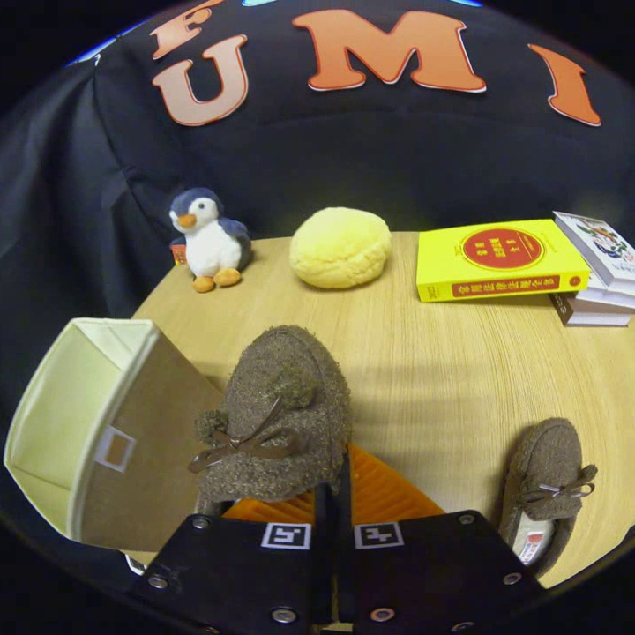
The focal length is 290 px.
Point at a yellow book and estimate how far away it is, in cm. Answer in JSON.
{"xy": [498, 260], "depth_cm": 37.8}
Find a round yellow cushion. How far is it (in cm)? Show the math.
Location: (339, 248)
Edge pixels: (289, 248), (392, 248)
Size in pixels = 392 - 289 = 103 px
Real size ~ 16.4 cm
Depth = focal length * real size / size in pixels = 290 * 16.4 / 103 = 46.2 cm
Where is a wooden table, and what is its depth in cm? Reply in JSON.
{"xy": [467, 379], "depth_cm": 32.6}
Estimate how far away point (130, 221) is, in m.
0.741
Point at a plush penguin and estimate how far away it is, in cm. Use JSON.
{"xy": [207, 238], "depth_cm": 50.1}
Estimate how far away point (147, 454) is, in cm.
19.7
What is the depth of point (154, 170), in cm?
68.7
